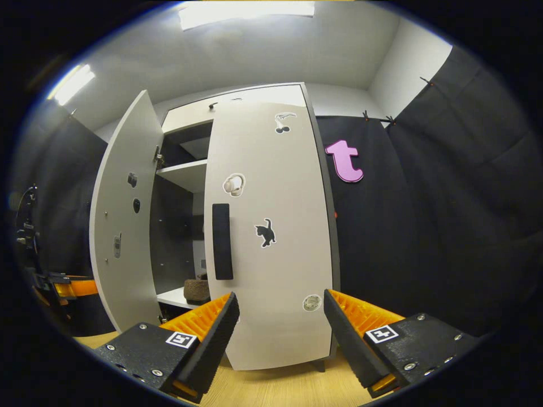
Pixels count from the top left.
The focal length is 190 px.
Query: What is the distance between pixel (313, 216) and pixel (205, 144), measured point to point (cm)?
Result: 56.1
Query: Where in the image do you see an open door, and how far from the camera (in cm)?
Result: (122, 226), 33.7 centimeters
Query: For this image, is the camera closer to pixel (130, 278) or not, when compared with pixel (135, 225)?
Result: yes
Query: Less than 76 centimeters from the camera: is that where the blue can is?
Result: not found
